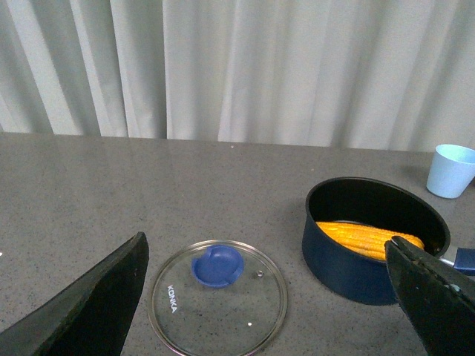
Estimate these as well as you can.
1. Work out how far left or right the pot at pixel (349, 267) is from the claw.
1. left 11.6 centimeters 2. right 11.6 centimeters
2.
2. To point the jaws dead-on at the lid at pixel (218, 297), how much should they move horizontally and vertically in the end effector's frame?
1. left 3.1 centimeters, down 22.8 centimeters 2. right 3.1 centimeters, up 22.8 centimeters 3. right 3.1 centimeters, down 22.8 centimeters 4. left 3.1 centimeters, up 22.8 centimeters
1.
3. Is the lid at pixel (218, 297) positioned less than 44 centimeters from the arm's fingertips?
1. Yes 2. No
1.
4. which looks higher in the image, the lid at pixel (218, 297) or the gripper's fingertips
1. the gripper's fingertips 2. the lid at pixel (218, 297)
1.
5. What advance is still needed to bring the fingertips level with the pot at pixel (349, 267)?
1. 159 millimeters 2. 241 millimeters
1.
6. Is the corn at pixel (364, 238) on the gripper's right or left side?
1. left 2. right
2.
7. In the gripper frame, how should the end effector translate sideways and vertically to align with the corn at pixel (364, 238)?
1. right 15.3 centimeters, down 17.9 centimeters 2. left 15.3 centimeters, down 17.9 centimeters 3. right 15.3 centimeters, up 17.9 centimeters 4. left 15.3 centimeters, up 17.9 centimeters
1.
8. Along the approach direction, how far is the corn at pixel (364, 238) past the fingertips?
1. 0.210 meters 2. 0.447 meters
1.
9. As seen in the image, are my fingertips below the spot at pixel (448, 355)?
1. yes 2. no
2.
